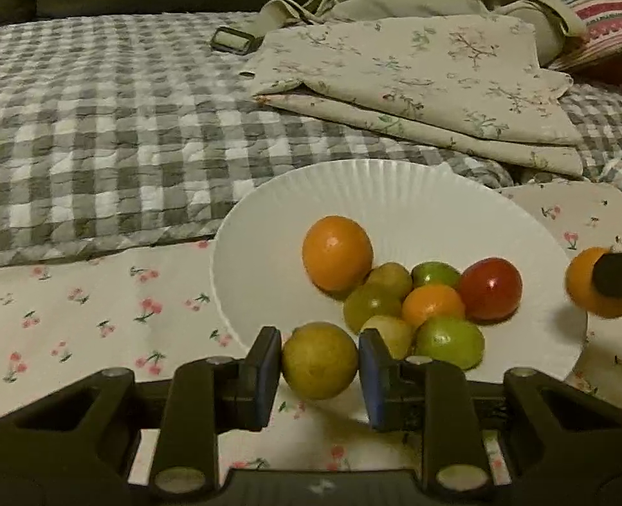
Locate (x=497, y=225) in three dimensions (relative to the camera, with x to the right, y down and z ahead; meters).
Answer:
(0.125, -0.017, 0.305)

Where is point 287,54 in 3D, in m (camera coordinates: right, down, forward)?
(-0.022, -0.186, 0.423)

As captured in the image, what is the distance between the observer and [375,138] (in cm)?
36.6

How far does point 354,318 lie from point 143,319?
117mm

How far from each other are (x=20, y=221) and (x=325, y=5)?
0.545 m

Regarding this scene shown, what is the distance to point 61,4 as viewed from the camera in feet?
2.032

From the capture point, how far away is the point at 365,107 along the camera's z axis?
370 mm

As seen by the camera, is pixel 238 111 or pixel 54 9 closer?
pixel 238 111

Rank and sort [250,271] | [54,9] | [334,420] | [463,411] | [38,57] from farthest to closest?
[54,9]
[38,57]
[250,271]
[334,420]
[463,411]

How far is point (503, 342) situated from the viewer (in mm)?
243

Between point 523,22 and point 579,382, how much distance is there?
40.8 centimetres

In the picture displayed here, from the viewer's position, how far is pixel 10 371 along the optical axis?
0.220m

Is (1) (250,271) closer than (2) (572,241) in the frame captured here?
Yes

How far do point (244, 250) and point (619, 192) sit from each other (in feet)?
1.079

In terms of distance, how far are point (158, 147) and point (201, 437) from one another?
0.277m

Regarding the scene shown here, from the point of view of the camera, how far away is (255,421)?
0.349 ft

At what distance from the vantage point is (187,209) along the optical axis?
0.305 m

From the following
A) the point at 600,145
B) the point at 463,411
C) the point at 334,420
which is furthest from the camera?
the point at 600,145

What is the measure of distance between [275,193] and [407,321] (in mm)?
119

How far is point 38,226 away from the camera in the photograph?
0.276 metres

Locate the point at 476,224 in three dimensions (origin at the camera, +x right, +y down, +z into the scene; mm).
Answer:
(112, -19, 310)

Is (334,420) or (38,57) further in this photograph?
(38,57)

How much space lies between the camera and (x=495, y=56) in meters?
0.462
